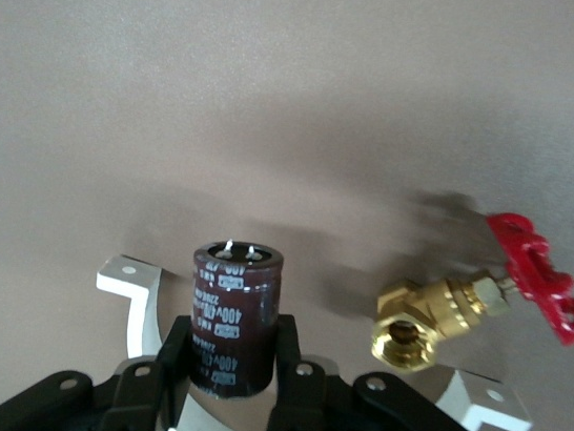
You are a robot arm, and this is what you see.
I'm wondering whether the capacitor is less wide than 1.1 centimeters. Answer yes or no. no
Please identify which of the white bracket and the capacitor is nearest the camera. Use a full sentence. Between the white bracket and the capacitor, the one more in the foreground is the capacitor.
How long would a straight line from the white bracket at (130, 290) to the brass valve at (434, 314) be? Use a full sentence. The straight-line distance between the white bracket and the brass valve is 13.0 centimeters.
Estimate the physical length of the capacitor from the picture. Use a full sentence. The true length of the capacitor, not its pixel size, is 5.2 centimeters.
